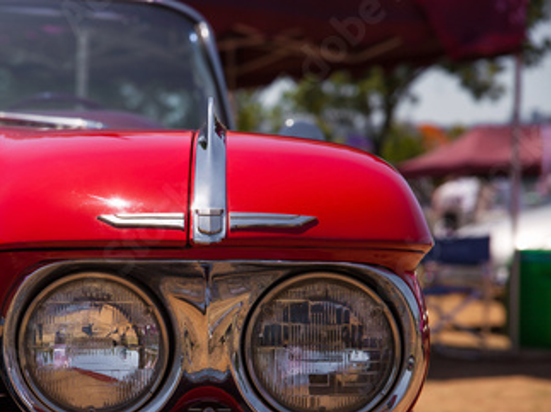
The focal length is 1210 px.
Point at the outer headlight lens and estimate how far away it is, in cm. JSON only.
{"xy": [321, 349], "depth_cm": 109.1}
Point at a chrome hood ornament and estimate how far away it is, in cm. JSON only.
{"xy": [210, 183], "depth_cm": 106.9}
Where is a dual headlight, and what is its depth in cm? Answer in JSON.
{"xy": [133, 354], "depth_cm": 109.1}
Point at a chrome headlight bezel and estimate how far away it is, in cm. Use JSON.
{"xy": [222, 341], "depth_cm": 108.4}
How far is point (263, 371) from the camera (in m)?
1.091
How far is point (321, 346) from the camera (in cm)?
109.1
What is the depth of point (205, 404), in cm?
112.0
